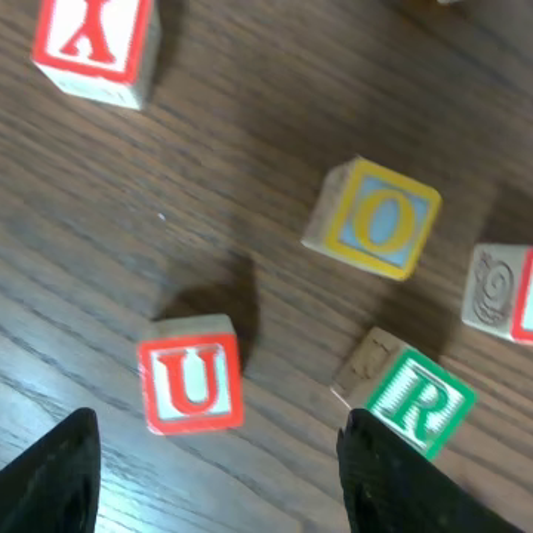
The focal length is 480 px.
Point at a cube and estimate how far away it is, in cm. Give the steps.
Pixel: (376, 209)
Edge pixels: (353, 264), (391, 171)
Size in pixels = √((391 - 353)² + (264 - 171)²) = 100 px
True size ≈ 3.0 cm
Depth = focal length · true size / size in pixels = 480 · 3.0 / 100 = 14.4 cm
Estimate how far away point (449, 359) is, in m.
0.181
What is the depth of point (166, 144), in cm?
17.1
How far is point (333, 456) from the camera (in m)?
0.183
